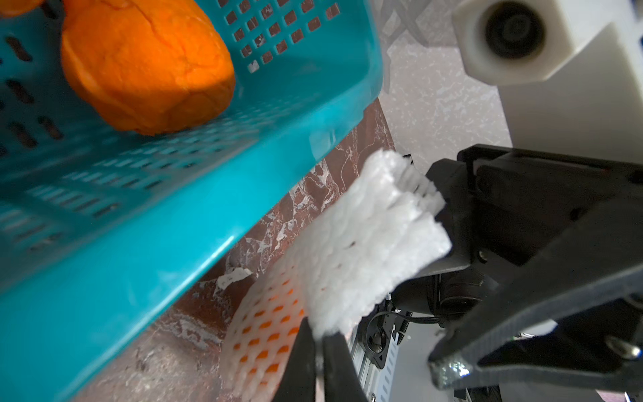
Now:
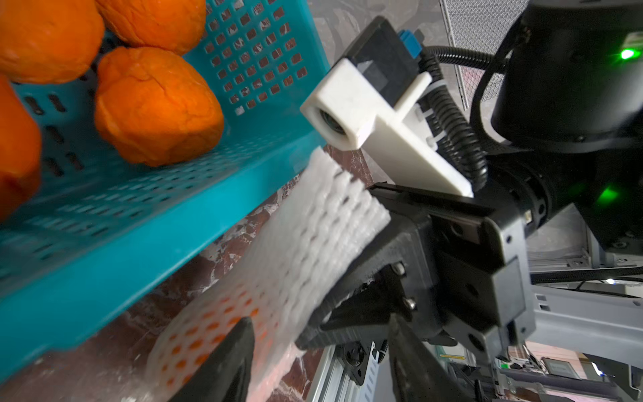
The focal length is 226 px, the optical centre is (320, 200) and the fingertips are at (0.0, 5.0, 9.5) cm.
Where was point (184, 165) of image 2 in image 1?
[187, 133]
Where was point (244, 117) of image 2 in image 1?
[259, 75]
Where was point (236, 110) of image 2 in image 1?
[249, 67]
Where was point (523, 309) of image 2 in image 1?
out of view
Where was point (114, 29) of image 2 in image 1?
out of view
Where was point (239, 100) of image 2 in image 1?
[253, 53]
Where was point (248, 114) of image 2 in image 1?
[264, 70]
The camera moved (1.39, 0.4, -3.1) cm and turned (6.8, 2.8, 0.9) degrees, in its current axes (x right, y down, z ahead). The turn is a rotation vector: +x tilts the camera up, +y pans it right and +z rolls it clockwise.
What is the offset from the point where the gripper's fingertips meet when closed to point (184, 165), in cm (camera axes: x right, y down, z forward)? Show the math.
Match in image 1: (187, 133)
Lens distortion: small
Without the rotation = (187, 133) rotated by (-6.8, -2.8, -0.9) degrees = (175, 162)
Disparity in x = 175 - 184 = -9 px, too small to triangulate
Estimated depth: about 13.9 cm
Right of the camera: about -8.4 cm
Down from the camera: about -2.0 cm
From the fingertips = (right, down, depth) - fingertips = (-8.4, -2.0, 13.9) - (0.0, 5.0, 9.5) = (-8.4, -7.0, 4.4) cm
Would the fingertips close on that exact spot? no
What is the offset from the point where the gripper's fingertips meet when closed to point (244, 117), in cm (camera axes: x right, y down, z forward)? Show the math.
Match in image 1: (259, 75)
Lens distortion: small
Without the rotation = (259, 75) rotated by (-6.8, -2.8, -0.9) degrees = (249, 108)
Disparity in y = 108 - 117 = -9 px, too small to triangulate
Estimated depth: about 21.1 cm
Right of the camera: about -7.1 cm
Down from the camera: about -7.2 cm
From the fingertips = (right, down, depth) - fingertips = (-7.1, -7.2, 21.1) - (0.0, 5.0, 9.5) = (-7.1, -12.2, 11.6) cm
Would the fingertips close on that exact spot? no
